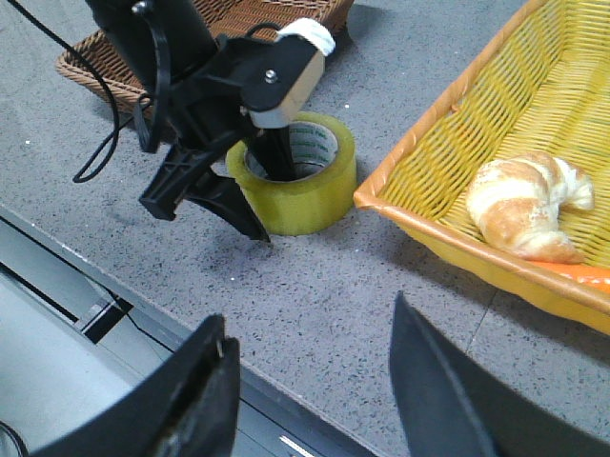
1. Is the horizontal gap from the yellow basket located at 535,92 to the left edge bigger than half the image width?
yes
2. Suppose the arm on whichever side of the frame is closer handles the yellow basket located at 535,92. Is that the left-side arm?
no
